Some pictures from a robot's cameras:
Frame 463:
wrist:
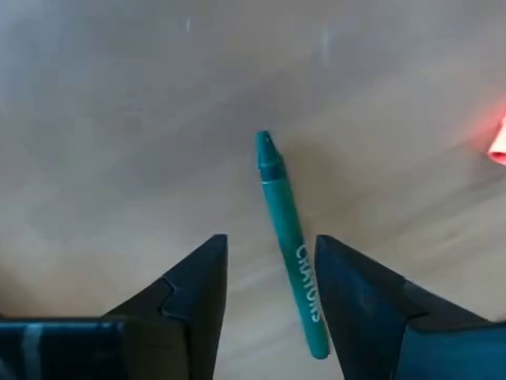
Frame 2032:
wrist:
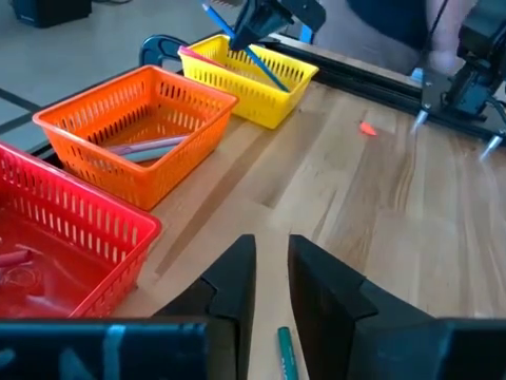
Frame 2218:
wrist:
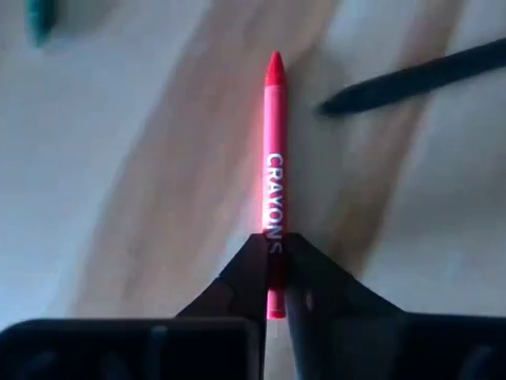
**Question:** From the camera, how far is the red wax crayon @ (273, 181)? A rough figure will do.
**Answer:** Approx. 10 cm

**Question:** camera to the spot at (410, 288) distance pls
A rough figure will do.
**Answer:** Approx. 11 cm

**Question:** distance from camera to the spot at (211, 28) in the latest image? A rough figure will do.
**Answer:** Approx. 12 cm

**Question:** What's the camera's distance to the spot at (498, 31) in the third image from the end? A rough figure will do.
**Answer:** Approx. 9 cm

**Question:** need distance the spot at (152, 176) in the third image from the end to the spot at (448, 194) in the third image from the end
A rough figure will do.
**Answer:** Approx. 9 cm

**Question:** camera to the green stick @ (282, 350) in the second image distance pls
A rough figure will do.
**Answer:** Approx. 21 cm

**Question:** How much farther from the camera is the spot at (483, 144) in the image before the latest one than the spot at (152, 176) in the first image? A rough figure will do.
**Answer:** 40 cm

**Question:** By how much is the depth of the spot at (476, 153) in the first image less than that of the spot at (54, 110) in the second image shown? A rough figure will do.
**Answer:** 16 cm

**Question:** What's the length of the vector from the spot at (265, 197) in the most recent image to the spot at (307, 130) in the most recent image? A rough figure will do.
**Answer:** Approx. 3 cm

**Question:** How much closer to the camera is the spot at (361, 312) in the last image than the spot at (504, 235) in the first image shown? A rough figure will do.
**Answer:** 6 cm

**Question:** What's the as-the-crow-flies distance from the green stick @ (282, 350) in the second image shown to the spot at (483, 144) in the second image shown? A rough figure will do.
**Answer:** Approx. 45 cm

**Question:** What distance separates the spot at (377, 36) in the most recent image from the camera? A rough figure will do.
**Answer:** Approx. 12 cm

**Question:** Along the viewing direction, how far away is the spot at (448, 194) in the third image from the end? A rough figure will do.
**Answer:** Approx. 11 cm

